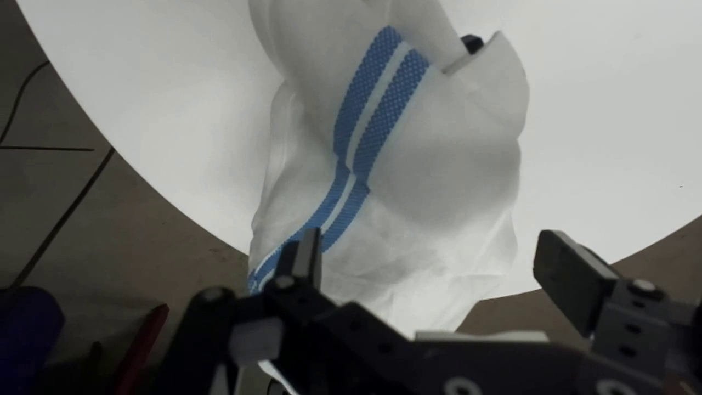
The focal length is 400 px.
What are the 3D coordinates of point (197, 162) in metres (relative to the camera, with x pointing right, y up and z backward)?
(-0.162, 0.039, -0.419)

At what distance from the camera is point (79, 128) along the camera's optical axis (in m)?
1.072

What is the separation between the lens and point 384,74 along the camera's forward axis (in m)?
0.155

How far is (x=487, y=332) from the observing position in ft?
5.178

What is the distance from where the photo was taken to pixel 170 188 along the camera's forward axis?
0.429 meters

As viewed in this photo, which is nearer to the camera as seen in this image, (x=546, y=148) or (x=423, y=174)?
(x=423, y=174)

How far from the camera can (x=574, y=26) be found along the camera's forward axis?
0.399 meters

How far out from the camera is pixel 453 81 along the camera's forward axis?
0.151 m

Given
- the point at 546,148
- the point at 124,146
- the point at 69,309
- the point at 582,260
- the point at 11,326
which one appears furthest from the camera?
the point at 69,309

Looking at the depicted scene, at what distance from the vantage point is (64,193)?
114.7 centimetres

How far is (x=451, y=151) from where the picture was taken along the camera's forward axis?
0.161 m

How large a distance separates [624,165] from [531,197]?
11.4cm

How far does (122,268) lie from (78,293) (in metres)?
0.178

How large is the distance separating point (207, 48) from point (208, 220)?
18.6cm

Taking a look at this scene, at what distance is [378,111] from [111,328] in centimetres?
156.3

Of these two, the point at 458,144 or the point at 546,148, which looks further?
the point at 546,148

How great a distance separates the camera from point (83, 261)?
49.62 inches

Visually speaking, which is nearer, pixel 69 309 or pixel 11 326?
pixel 11 326

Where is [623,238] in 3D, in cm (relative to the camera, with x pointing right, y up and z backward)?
(35.9, -5.3, -53.5)

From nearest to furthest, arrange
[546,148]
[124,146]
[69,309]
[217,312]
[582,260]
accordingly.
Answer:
1. [217,312]
2. [582,260]
3. [124,146]
4. [546,148]
5. [69,309]

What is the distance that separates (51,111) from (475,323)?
1.520 metres

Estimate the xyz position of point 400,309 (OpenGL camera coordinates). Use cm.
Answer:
(2.2, -5.1, -18.6)

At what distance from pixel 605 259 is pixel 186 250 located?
1.151 meters
